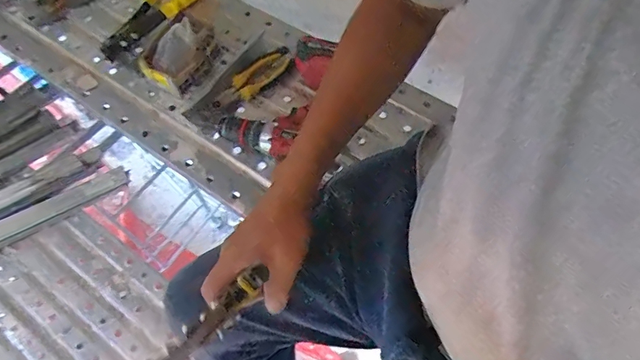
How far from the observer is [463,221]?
1.049 ft

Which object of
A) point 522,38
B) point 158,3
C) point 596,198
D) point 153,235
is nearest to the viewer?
point 596,198

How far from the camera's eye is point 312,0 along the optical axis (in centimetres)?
96.3

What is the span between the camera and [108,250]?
1.012 m

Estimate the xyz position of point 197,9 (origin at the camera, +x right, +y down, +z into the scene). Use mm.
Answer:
(-221, -306, 743)

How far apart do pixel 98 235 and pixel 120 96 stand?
407 millimetres

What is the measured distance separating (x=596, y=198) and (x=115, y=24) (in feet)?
2.759

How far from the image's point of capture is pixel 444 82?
46.6cm

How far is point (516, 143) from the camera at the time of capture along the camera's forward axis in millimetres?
251

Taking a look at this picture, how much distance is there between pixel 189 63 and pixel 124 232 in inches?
74.83

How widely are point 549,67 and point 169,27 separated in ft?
2.151

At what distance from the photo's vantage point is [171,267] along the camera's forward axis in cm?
252.2

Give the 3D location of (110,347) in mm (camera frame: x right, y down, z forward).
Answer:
(-457, 364, 899)

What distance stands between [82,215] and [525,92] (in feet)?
3.493

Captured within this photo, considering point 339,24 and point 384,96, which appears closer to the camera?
point 384,96

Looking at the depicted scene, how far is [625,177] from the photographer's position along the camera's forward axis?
0.651ft

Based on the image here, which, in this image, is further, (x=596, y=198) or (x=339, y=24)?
(x=339, y=24)

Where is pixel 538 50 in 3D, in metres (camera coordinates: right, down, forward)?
(0.117, -0.070, 0.229)

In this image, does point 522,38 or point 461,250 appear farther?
point 461,250

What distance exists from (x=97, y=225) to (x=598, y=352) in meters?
1.068

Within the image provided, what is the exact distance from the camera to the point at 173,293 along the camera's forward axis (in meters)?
0.499

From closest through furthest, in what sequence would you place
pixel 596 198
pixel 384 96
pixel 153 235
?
pixel 596 198 < pixel 384 96 < pixel 153 235

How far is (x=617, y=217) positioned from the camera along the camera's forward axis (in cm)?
20.6
